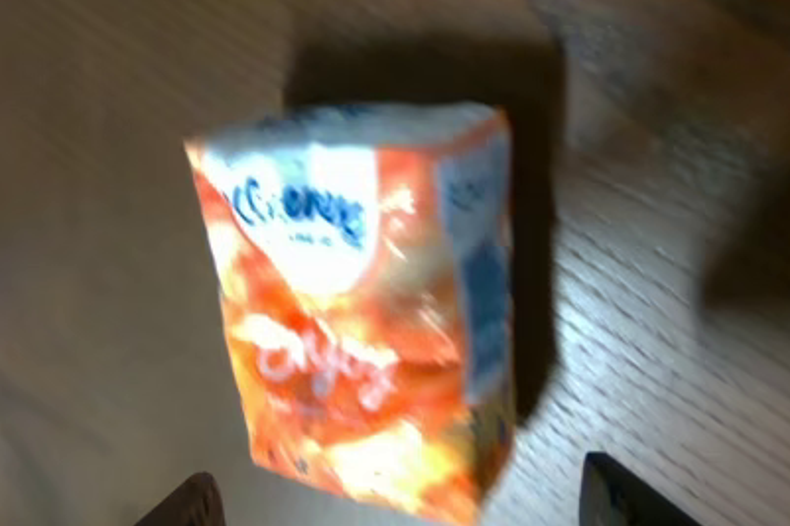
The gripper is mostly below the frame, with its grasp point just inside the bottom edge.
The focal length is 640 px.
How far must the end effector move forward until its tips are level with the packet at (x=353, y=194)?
Around 1.9 centimetres forward.
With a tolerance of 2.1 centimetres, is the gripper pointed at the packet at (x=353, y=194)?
No.
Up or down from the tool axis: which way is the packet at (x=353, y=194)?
Go up.
